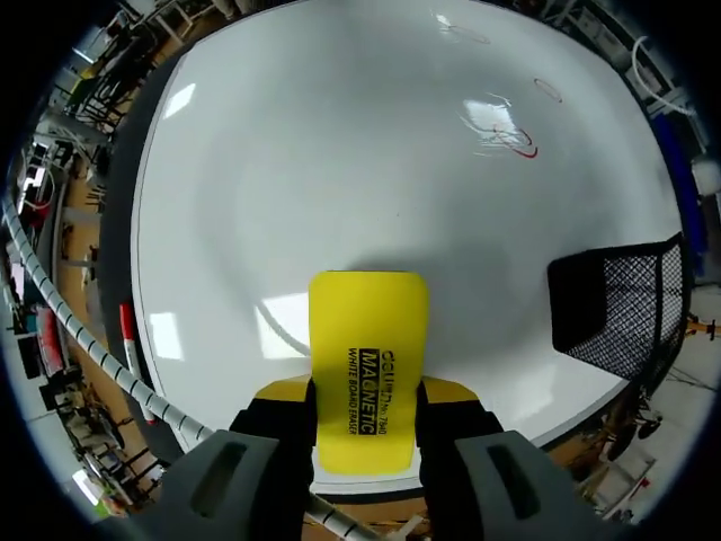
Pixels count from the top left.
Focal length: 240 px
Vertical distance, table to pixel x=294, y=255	0.0 cm
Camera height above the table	14.1 cm
